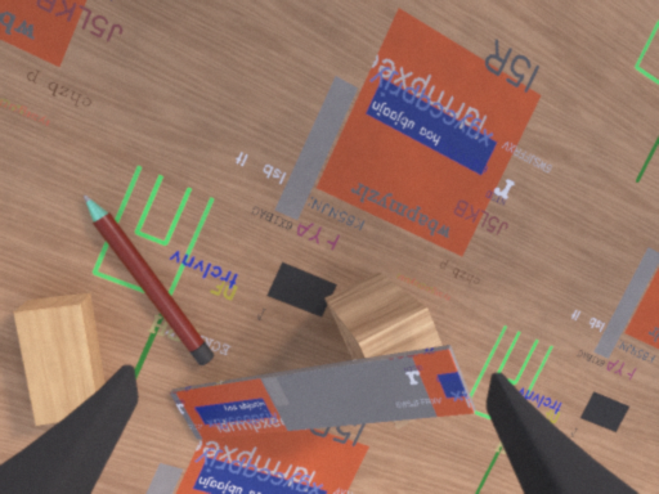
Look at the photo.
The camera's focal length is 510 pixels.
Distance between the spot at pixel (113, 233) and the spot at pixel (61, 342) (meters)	0.078
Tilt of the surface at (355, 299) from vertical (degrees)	0
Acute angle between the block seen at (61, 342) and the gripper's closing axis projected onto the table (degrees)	85
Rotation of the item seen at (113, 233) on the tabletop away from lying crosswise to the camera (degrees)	59
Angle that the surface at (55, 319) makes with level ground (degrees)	0
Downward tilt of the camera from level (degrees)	73
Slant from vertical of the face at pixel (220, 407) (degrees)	54
